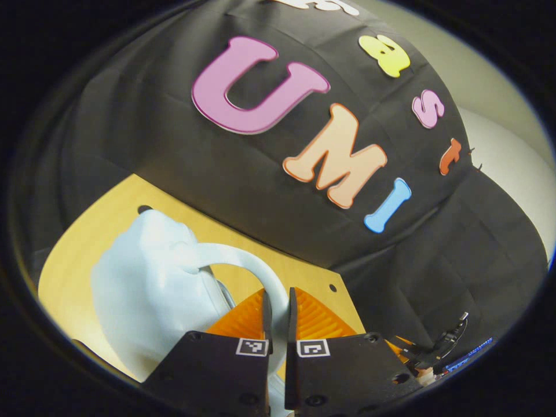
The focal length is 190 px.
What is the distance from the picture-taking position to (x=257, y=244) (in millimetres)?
704

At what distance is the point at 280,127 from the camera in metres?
0.462

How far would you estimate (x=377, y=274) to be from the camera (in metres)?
0.833

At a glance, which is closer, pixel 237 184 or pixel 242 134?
pixel 242 134

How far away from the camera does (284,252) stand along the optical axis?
0.764 meters

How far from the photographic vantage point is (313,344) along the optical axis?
0.060m

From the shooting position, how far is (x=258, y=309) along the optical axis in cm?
10.6

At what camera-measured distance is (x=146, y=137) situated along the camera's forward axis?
0.431m

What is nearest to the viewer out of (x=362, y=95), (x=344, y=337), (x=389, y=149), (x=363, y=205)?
(x=344, y=337)

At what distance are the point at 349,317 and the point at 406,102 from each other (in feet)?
3.388

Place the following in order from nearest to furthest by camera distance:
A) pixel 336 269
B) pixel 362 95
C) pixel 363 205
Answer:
pixel 362 95, pixel 363 205, pixel 336 269

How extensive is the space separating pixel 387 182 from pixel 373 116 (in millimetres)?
299

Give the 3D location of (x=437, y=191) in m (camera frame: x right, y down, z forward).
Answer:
(0.843, -0.110, 0.710)

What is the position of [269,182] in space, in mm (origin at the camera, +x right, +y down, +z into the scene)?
(-26, -92, 563)

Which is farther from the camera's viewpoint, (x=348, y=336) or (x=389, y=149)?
(x=389, y=149)

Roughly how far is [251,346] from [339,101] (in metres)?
0.587

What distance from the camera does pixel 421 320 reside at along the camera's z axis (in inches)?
25.42

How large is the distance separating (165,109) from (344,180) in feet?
2.049

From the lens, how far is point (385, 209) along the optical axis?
2.305 feet

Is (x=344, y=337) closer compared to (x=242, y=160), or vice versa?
(x=344, y=337)

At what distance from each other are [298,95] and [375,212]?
1.925 feet

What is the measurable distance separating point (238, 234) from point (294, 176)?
12.66 inches

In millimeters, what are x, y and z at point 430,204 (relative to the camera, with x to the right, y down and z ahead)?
(817, -29, 748)
